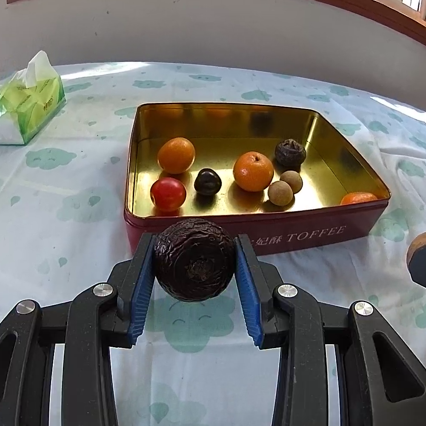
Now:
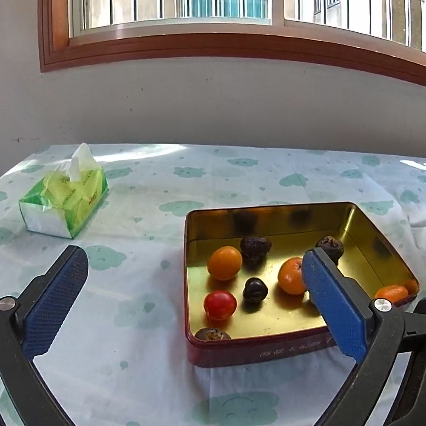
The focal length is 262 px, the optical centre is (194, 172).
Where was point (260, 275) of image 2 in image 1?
[213, 168]
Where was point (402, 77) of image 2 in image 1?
[378, 20]
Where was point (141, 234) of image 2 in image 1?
[94, 135]
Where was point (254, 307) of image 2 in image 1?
[207, 203]
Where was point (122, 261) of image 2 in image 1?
[71, 159]
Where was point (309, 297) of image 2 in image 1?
[268, 196]
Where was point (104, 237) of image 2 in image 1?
[56, 140]
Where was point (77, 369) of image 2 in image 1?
[15, 269]
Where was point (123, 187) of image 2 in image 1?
[81, 98]
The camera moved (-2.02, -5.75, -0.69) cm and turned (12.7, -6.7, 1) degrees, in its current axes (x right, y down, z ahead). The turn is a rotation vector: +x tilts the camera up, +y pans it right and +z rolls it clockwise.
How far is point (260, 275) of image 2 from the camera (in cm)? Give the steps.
Match in image 1: (213, 168)
Lens distortion: too large to triangulate
Estimated depth ≈ 27.7 cm
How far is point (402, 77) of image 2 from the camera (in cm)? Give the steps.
Match in image 1: (378, 20)
Lens distortion: too large to triangulate
Estimated depth ≈ 56.6 cm
